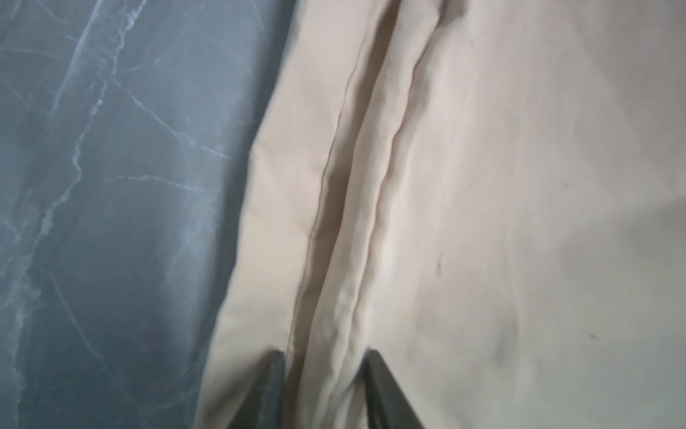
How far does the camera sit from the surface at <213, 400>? Estimated at 3.8 in.
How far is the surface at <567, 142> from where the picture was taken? It's about 3.9 in away.
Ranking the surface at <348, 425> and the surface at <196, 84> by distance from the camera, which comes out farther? The surface at <196, 84> is deeper.
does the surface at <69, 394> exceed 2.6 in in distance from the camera Yes
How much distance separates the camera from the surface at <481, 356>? Approximately 3.9 in.
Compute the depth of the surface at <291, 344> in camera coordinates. About 3.7 in.
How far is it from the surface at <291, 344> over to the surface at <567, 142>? approx 4.8 in
